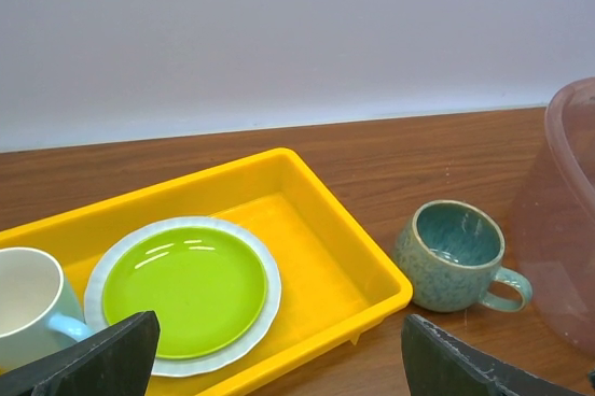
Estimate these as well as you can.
Along the gripper's pointing direction, the white cup at (15, 310) lies ahead of the fingertips by 116 millimetres.
Ignoring sideways offset, the yellow tray at (343, 284) is ahead of the fingertips along the tool axis by 205 millimetres.
The straight-line distance between the gripper tips and the grey-green mug at (451, 246) is 377 millimetres.
The along-axis distance from the fingertips to the green plate at (197, 276) works out to 189 millimetres.
